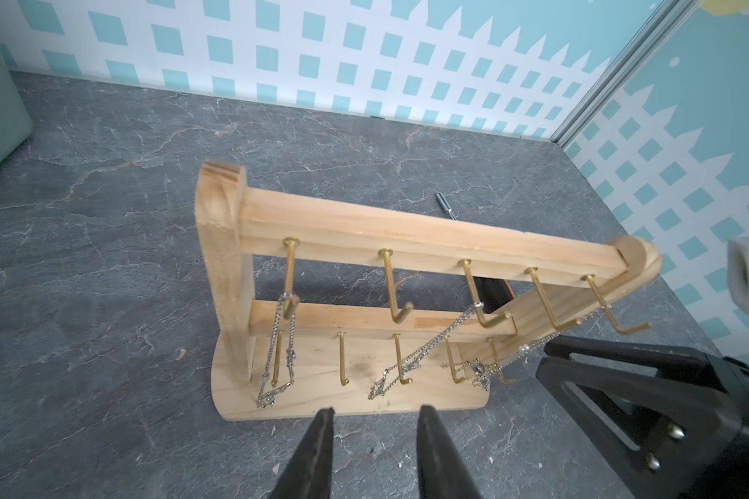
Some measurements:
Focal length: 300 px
- the light-wood jewelry display stand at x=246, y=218 offset from fingertips (millimeters; positive means right and down and forward): (-47, -51, +42)
